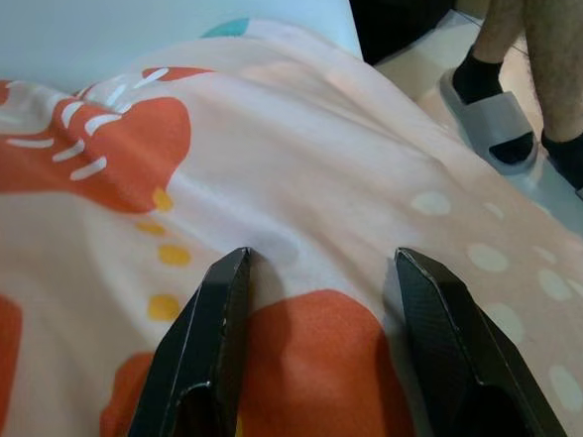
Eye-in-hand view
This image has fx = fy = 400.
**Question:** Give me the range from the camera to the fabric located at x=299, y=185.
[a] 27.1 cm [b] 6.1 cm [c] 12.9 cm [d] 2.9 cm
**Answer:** [c] 12.9 cm

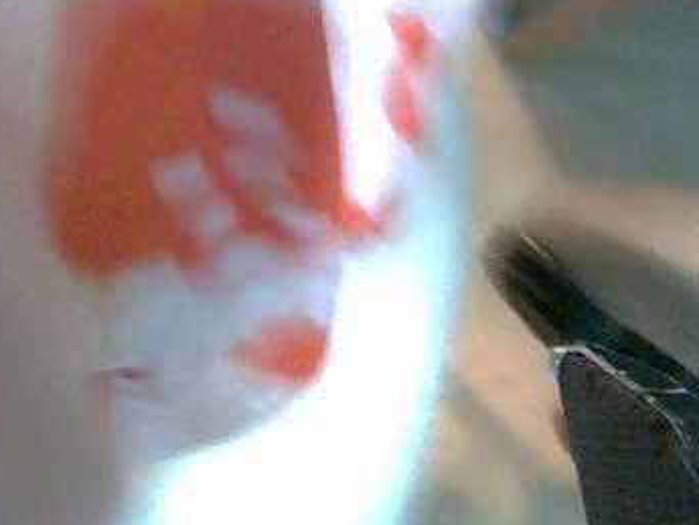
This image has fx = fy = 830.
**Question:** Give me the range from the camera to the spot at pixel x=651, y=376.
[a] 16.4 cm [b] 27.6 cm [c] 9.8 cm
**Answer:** [c] 9.8 cm

